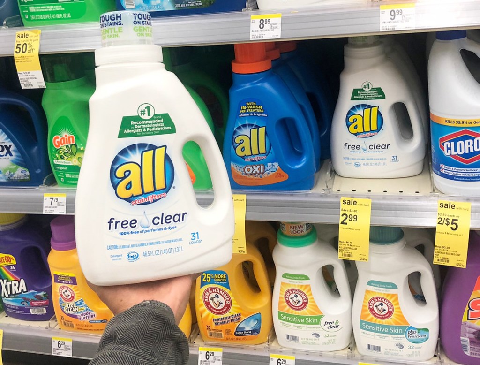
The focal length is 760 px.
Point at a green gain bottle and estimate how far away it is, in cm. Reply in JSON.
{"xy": [65, 114], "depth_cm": 144.2}
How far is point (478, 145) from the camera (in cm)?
125.1
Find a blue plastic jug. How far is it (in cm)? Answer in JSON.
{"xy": [265, 128], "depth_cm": 132.8}
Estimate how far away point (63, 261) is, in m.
1.533
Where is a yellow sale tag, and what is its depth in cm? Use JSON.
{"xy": [452, 233], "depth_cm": 127.6}
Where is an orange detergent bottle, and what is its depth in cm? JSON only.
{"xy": [73, 284], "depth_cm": 154.6}
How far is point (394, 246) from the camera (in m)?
1.396
